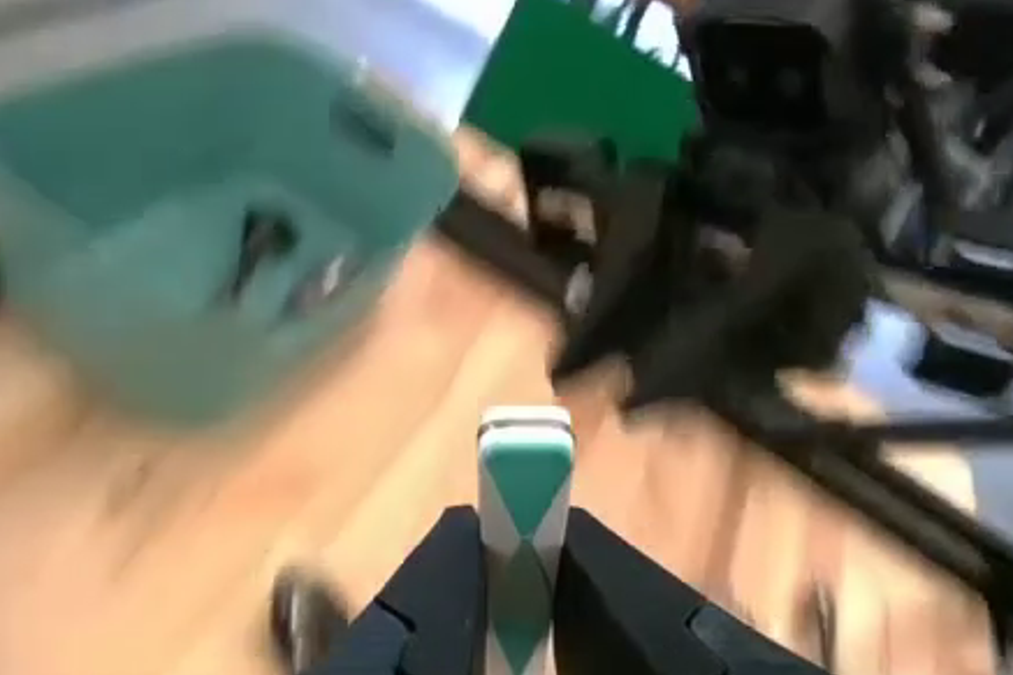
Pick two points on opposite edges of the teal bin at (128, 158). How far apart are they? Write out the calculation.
Physical span ≈ 28.7 cm
Opposite edges: (1, 287), (455, 161)
Span in the image = sqrt((455 - 1)^2 + (287 - 161)^2) = 471 px
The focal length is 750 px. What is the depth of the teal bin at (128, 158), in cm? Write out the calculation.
Depth = focal length * physical span / span in the image = 750 * 28.7 / 471 = 45.7 cm
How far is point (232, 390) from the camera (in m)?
0.412
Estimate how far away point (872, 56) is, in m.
0.221
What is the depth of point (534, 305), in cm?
64.4
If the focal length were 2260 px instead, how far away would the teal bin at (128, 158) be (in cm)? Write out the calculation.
Depth = focal length * physical span / span in the image = 2260 * 28.7 / 471 = 137.7 cm
